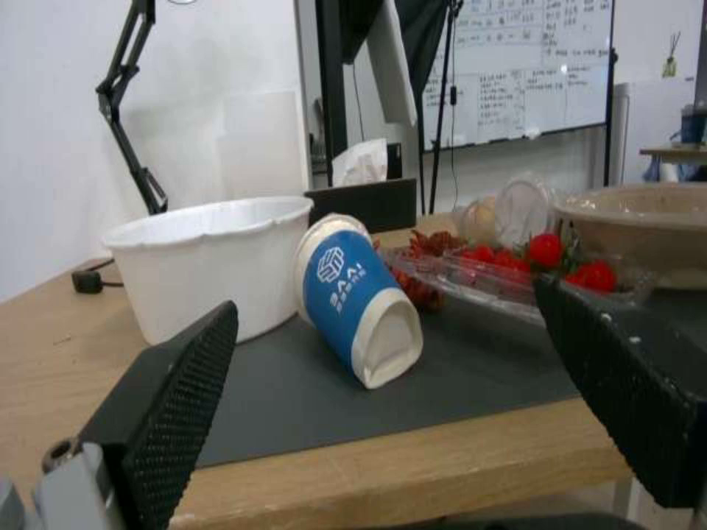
### 0.2 m wide hole, the blue paper cup at column 359, row 305 pass or not
[A] Yes [B] No
[A] Yes

### Let me know the depth of the blue paper cup at column 359, row 305.
[A] 0.26 m [B] 0.38 m
[A] 0.26 m

